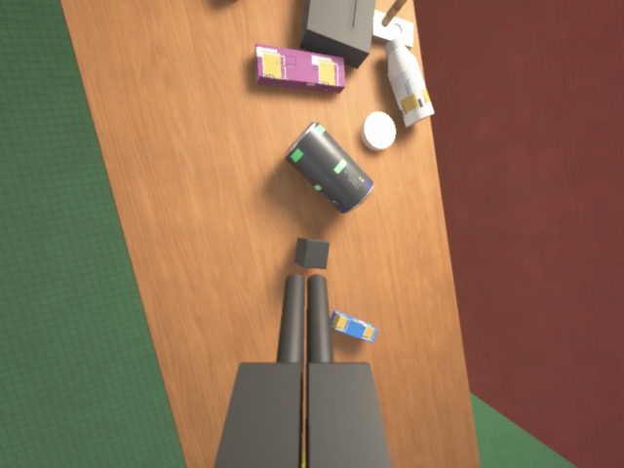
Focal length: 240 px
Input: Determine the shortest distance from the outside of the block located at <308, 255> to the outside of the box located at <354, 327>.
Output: Around 82 millimeters.
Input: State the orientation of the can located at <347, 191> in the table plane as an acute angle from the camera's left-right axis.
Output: Around 41°.
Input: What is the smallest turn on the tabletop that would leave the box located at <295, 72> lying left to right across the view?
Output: Around 4°.
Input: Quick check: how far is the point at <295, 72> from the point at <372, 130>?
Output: Around 143 millimeters.
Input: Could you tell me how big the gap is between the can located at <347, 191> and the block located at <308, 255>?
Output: Around 48 millimeters.
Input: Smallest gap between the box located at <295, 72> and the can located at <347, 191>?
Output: Around 63 millimeters.
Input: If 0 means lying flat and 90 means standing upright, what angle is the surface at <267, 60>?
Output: Around 0°.
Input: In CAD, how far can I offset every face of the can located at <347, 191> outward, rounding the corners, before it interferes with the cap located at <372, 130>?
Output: Around 59 millimeters.
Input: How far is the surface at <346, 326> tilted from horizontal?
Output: Around 0°.
